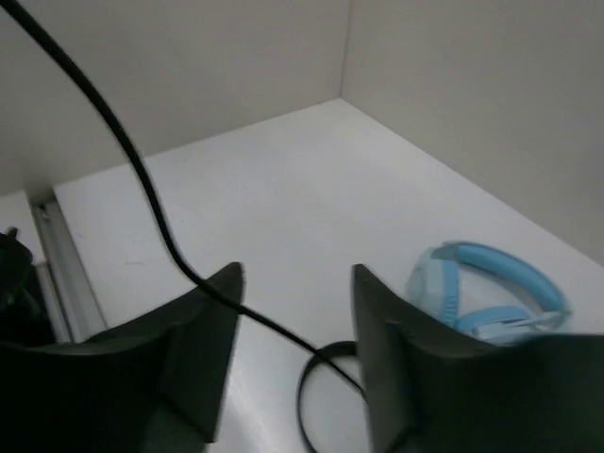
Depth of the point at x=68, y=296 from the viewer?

about 0.532 meters

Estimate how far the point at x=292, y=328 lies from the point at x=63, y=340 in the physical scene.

about 0.295 meters

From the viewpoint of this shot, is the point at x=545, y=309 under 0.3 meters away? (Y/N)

N

